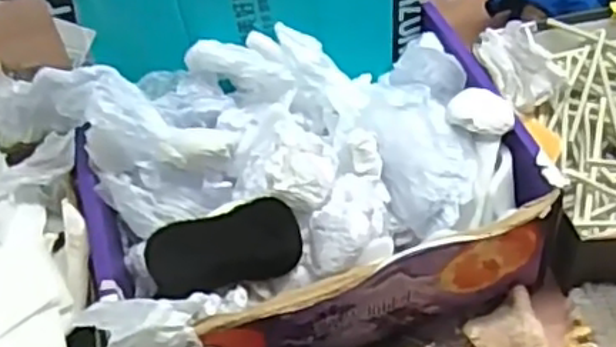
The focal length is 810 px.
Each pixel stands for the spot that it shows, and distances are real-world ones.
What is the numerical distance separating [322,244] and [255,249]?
58mm

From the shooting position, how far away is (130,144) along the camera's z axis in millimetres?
752

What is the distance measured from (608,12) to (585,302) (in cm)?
37.6

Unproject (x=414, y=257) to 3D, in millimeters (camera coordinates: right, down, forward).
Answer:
(92, 72, 690)

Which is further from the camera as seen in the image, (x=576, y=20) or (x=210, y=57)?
(x=576, y=20)

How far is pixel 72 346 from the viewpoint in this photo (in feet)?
2.28

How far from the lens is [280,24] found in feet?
2.65

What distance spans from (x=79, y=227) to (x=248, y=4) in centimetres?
26.3

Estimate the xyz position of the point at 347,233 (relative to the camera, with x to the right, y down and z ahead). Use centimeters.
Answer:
(3.3, 5.0, 66.9)

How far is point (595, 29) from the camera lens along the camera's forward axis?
0.93m

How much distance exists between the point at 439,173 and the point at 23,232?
1.279ft

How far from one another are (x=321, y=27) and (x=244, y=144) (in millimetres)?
148

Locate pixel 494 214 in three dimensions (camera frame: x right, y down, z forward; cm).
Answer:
(17.3, 3.9, 73.9)

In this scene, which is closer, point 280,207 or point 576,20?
point 280,207

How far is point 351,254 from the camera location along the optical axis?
670 millimetres

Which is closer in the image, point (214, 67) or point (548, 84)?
point (214, 67)

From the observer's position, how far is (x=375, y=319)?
73.3 centimetres

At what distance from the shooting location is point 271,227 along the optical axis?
0.70m

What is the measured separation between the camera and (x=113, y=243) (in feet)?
2.43

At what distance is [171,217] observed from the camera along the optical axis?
2.432 ft

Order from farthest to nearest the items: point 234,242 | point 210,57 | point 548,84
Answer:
point 548,84, point 210,57, point 234,242

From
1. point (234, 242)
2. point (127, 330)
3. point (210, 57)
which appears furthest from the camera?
point (210, 57)

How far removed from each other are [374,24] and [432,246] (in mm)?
275
